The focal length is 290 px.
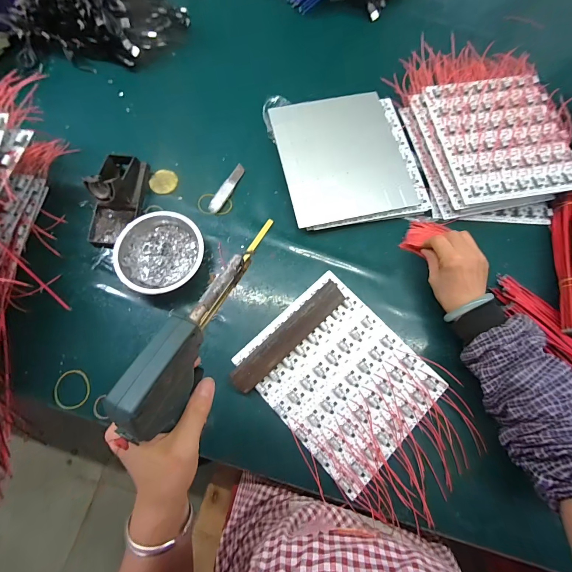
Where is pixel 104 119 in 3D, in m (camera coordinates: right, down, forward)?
(-0.338, -0.310, 0.542)

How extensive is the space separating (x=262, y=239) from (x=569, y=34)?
1.107m

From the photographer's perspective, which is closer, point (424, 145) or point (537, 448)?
point (537, 448)

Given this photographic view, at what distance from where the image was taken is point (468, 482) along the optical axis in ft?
1.263

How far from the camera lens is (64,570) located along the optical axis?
1.010 m

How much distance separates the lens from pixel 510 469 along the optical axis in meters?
0.391

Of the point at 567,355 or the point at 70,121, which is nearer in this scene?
the point at 567,355

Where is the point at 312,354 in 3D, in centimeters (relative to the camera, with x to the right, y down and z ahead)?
(3.9, 10.0, 42.7)

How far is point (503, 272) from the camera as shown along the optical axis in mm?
488

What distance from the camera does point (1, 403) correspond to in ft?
1.450

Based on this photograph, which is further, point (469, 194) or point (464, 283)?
point (469, 194)

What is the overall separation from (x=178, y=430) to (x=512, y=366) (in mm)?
379

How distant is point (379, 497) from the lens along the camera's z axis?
37.2 cm

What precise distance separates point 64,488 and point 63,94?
131.2 cm

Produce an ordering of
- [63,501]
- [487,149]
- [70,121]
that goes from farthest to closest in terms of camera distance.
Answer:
[63,501], [70,121], [487,149]

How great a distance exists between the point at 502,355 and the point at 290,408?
27.6 centimetres

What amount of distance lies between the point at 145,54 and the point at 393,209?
1.854 ft

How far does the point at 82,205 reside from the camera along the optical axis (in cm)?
48.6

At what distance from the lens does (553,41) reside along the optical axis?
0.853m

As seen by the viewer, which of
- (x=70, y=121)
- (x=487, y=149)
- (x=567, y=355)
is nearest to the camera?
(x=567, y=355)

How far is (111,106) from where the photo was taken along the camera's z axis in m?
0.552

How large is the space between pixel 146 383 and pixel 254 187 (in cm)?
39.1

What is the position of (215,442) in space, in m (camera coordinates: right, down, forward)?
(-0.090, 0.199, 0.371)
